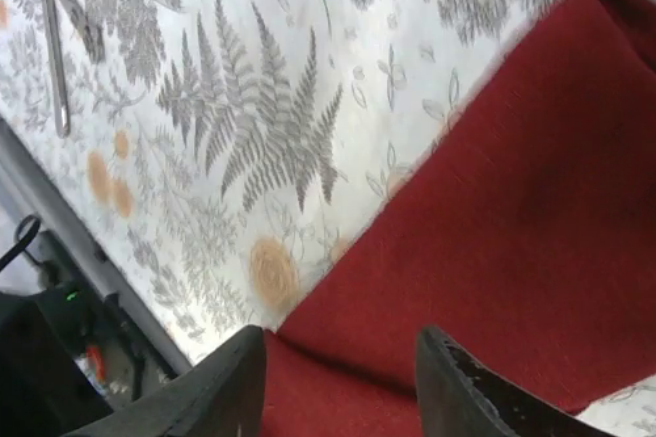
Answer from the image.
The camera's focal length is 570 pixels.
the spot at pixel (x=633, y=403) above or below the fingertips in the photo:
below
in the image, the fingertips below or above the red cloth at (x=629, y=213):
below
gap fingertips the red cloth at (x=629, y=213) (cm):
8.5
